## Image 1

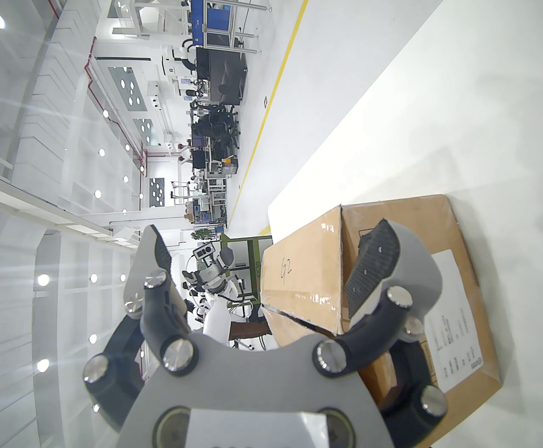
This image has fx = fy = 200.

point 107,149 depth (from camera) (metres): 5.20
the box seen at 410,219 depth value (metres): 0.21
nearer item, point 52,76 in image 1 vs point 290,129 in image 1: point 290,129 in image 1
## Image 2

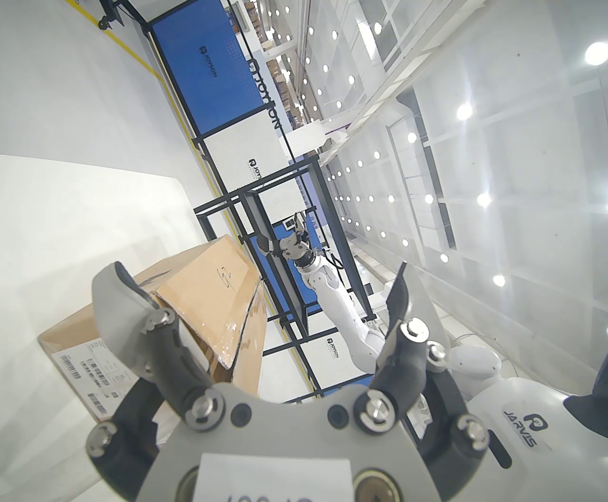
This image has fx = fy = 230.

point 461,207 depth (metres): 4.47
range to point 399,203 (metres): 5.86
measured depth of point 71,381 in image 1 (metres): 3.60
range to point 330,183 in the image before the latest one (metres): 0.49
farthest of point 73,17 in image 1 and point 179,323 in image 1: point 73,17 in image 1
